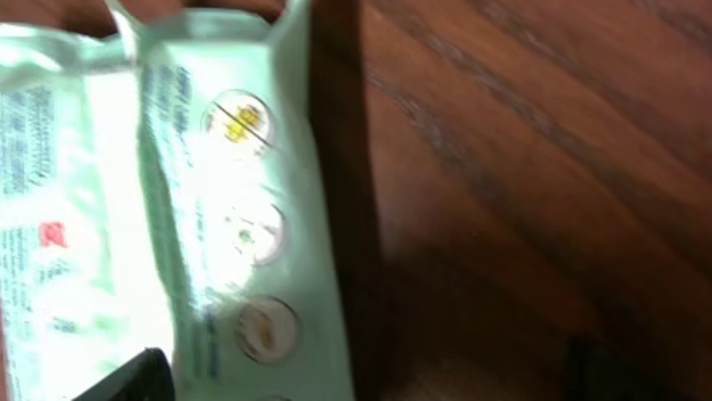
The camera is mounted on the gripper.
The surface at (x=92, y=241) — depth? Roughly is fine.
About 10cm.

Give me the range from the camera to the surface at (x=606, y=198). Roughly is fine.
About 10cm.

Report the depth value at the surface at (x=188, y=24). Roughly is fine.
About 11cm.

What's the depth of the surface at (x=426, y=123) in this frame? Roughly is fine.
About 11cm.

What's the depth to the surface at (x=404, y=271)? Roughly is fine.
About 11cm.

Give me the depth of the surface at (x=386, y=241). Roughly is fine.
About 11cm.

